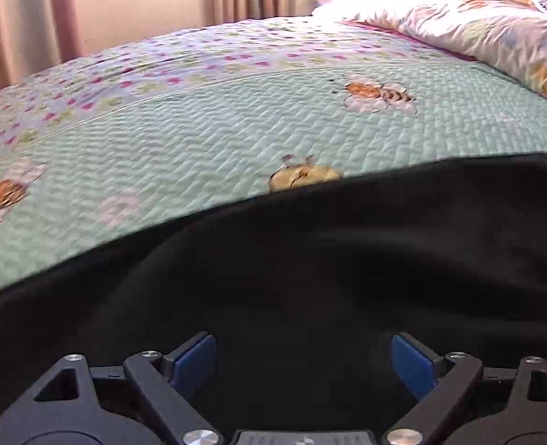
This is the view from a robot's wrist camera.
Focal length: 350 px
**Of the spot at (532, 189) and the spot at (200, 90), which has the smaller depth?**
the spot at (532, 189)

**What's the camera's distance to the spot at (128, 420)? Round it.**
about 0.06 m

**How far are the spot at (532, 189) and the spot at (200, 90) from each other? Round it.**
about 0.49 m

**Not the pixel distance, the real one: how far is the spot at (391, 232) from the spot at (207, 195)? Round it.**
about 0.16 m

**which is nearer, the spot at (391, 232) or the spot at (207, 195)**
the spot at (391, 232)

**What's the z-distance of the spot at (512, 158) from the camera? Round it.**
about 0.31 m

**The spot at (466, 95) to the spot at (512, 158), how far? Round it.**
about 0.27 m

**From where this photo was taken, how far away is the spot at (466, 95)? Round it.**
about 0.52 m

